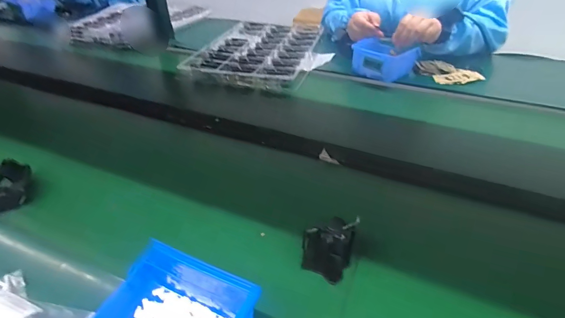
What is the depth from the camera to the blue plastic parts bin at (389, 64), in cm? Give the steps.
Edge pixels: (351, 47), (417, 61)
Physical size parallel to the image plane ≈ 16.3 cm
Size in the image = √((417 − 351)² + (61 − 47)²) = 67 px
Focal length ≈ 320 px
Depth = focal length × physical size / size in the image = 320 × 16.3 / 67 = 77.9 cm
